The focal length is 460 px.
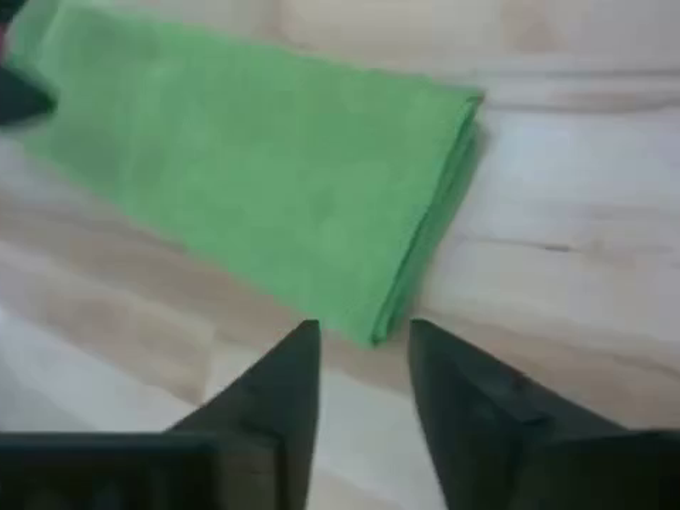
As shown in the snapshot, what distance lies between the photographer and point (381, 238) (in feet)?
0.58

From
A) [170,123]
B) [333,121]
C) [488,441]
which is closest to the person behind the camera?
[488,441]

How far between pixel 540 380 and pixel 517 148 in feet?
0.26

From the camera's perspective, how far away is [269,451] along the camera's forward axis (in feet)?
0.13

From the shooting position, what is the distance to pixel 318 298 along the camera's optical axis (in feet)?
0.62

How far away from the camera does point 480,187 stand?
16.9cm

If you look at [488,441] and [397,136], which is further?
[397,136]

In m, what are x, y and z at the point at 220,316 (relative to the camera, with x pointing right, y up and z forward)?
(-0.059, -0.030, 0.226)

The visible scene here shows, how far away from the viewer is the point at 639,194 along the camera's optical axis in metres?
0.15

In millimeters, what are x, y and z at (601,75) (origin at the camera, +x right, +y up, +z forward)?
(84, 58, 152)

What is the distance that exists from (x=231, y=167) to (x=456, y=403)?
0.17 meters

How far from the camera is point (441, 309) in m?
0.17

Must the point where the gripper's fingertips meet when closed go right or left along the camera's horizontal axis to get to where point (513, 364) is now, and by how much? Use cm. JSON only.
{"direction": "right", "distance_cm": 5.5}

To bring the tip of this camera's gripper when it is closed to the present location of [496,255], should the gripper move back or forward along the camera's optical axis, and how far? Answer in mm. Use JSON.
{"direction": "forward", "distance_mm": 57}

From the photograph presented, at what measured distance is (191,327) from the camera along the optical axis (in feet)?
0.77

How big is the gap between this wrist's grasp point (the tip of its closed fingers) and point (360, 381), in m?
0.09

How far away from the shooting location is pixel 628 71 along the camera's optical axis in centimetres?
14.9

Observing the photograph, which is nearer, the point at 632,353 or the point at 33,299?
the point at 632,353

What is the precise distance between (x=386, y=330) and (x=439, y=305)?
0.02 meters

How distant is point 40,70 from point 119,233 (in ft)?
0.43

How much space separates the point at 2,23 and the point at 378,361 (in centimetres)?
26.1

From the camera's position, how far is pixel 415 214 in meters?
0.17

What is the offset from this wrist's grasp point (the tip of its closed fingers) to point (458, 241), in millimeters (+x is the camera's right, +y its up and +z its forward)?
(38, 24, 63)

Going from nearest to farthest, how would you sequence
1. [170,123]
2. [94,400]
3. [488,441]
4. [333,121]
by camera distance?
[488,441] < [333,121] < [170,123] < [94,400]

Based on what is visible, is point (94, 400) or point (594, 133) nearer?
point (594, 133)

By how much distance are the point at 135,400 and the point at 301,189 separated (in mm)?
159

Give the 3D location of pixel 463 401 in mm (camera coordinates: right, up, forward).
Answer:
(19, -22, 71)
